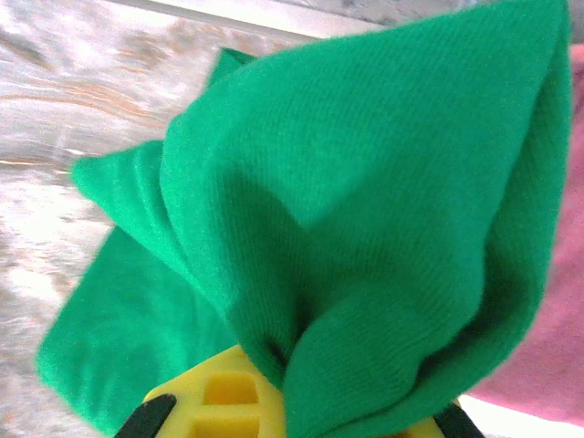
Input: Depth-wise, how much farther is point (16,77) than point (232,248)?
Output: ~16.9 cm
Input: Depth-wise, how much farther is point (208,333) than point (284,275)?
Output: ~13.5 cm
Input: Depth-wise, how much farther is point (200,323) than point (255,208)?
Output: ~14.0 cm
Input: For the log: distance between the bright green soft knit t-shirt near (365,210) and point (255,208)?
Output: ~2.1 cm
Input: What depth does the camera see the bright green soft knit t-shirt near (365,210) at?
Output: ~5.8 cm
Input: What's the depth to point (365,414)?
Output: ~5.8 cm
Input: Estimate the real-world distance between point (16,77) and point (208,333).
Output: ~21.3 cm
